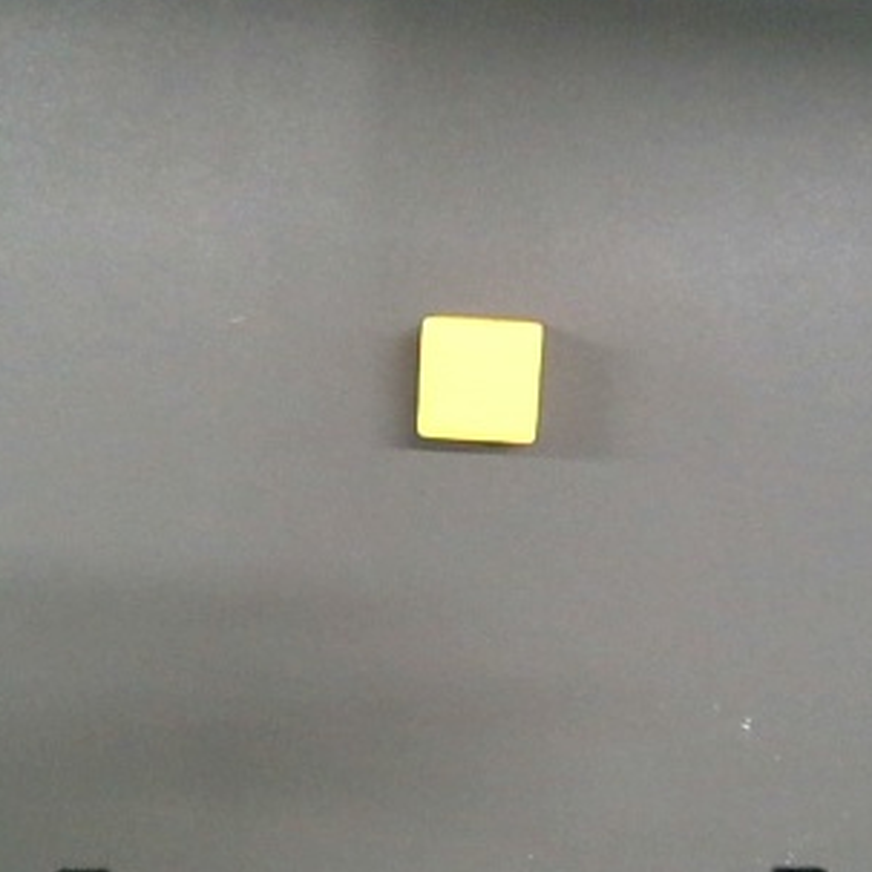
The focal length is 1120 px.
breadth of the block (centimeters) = 5.5
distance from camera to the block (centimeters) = 47.5
